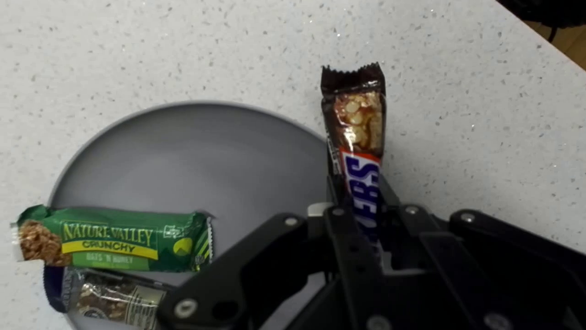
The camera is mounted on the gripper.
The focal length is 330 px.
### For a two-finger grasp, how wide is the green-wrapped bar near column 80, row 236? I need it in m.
0.041 meters.

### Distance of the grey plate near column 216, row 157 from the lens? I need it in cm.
23.8 centimeters.

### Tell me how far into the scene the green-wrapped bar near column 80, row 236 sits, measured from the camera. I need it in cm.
22.8 centimeters.

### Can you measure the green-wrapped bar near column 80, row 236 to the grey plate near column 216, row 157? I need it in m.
0.106 meters.

